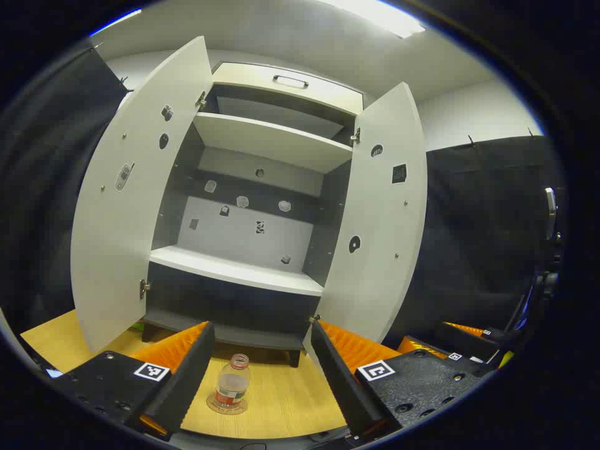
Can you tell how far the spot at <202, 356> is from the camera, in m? about 0.092 metres
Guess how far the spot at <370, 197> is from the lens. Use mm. about 415 millimetres
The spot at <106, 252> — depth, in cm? about 20.0 centimetres
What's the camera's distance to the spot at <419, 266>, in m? about 0.670 metres
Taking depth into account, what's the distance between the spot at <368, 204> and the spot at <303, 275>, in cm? about 37.9 centimetres
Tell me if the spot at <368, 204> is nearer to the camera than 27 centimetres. no
